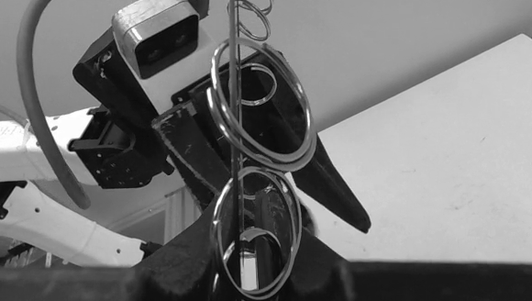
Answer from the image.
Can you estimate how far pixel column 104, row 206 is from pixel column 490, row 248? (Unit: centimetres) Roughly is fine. distance from pixel column 490, row 248 to pixel column 104, row 206 is roughly 76 cm
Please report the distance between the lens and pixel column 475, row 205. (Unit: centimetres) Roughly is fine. The camera is separated from pixel column 475, row 205 by 57 cm.
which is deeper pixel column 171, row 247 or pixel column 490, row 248 Between pixel column 490, row 248 and pixel column 171, row 247, the one that lies farther from the camera is pixel column 490, row 248.
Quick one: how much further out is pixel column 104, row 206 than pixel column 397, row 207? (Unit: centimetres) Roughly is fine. The additional distance from the camera to pixel column 104, row 206, beyond pixel column 397, row 207, is 27 cm.
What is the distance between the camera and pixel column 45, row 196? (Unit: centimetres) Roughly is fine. Measured from the camera, pixel column 45, row 196 is 51 cm away.
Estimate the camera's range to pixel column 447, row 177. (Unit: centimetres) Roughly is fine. The range from the camera to pixel column 447, row 177 is 62 cm.
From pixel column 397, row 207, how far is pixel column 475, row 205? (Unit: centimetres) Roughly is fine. The 3D distance between pixel column 397, row 207 and pixel column 475, row 205 comes to 11 cm.
